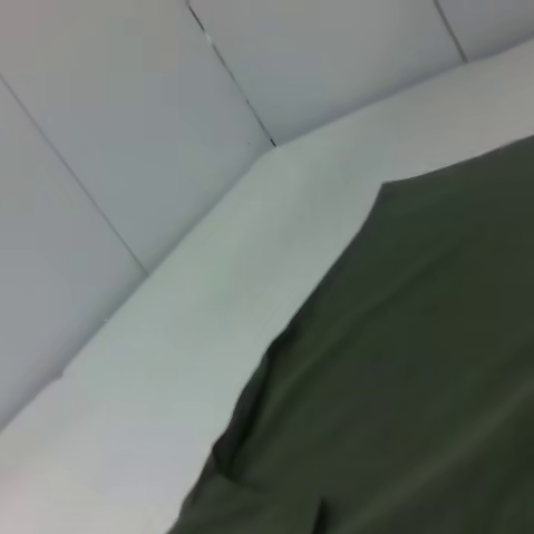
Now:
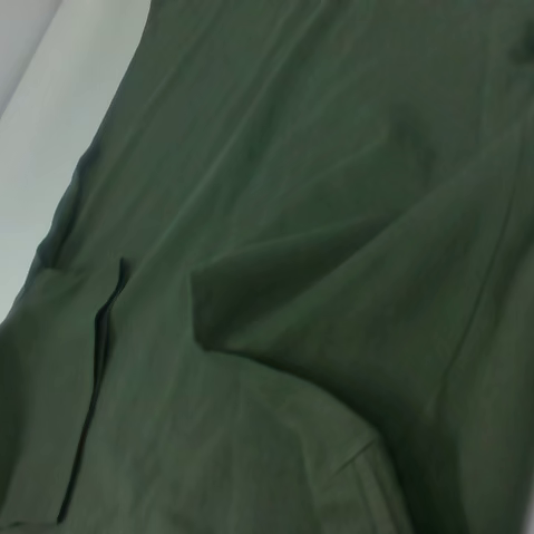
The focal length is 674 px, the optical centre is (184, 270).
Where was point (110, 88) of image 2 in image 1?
[316, 268]
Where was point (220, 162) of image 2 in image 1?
[486, 433]
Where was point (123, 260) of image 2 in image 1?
[323, 502]
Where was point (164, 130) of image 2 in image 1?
[392, 350]
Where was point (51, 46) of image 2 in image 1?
[246, 196]
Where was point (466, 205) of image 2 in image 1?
out of view
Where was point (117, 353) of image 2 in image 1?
out of view
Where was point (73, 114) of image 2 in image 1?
[263, 279]
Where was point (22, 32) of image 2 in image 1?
[219, 175]
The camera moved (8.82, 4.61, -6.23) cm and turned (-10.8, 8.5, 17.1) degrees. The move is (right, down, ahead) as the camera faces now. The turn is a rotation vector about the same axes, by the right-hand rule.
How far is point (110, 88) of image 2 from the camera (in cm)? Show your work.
In image 1: (316, 268)
Lens distortion: small
Corrected for the turn = (316, 268) rotated by (10.8, -8.5, -17.1) degrees = (192, 118)
Disparity in x = 192 − 110 = 82 px
Pixels from centre = 192 − 184 = 8 px
Depth = (focal length × move right − pixels from centre × move ahead) ÷ disparity = (674 × 8.82 − 8 × (-6.23)) ÷ 82 = (5944.68 − (-49.84)) ÷ 82 = 5994.52 ÷ 82 = 73.1 cm
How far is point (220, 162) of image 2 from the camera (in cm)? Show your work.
In image 1: (486, 433)
Lens distortion: small
Corrected for the turn = (486, 433) rotated by (10.8, -8.5, -17.1) degrees = (384, 225)
Disparity in x = 384 − 220 = 164 px
Pixels from centre = 384 − 184 = 200 px
Depth = (focal length × move right − pixels from centre × move ahead) ÷ disparity = (674 × 8.82 − 200 × (-6.23)) ÷ 164 = (5944.68 − (-1246)) ÷ 164 = 7190.68 ÷ 164 = 43.8 cm
